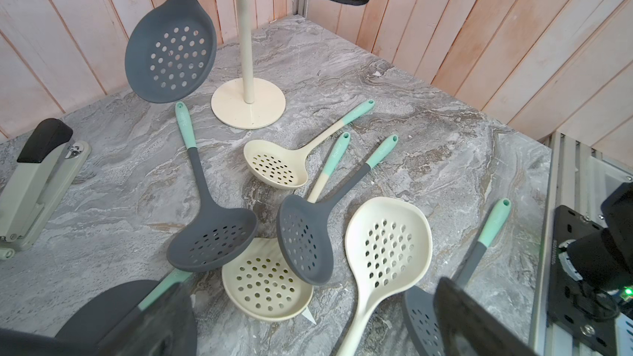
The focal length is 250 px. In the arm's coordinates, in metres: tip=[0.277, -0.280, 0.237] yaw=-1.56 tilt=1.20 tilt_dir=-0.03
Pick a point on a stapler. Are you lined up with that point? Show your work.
Stapler: at (49, 175)
Going straight down, the gripper lands at: (290, 352)
Gap right in the picture ≈ -0.318 m
Gap up in the picture ≈ 0.163 m
Picture right, in the arm's axes = (cos(yaw), sin(yaw)) = (cos(-1.56), sin(-1.56)) = (0.011, -1.000)
Picture up, in the arm's axes = (-sin(yaw), cos(yaw)) = (1.000, 0.011)
Move = gap right · picture right + gap up · picture up = -0.318 · (0.011, -1.000) + 0.163 · (1.000, 0.011) = (0.160, 0.320) m
New position = tip + move = (0.277, -0.280) + (0.160, 0.320) = (0.437, 0.040) m
Distance to move = √(0.160² + 0.320²) = 0.358 m
Lined up (within 0.02 m)? 0.358 ≥ 0.02, so no
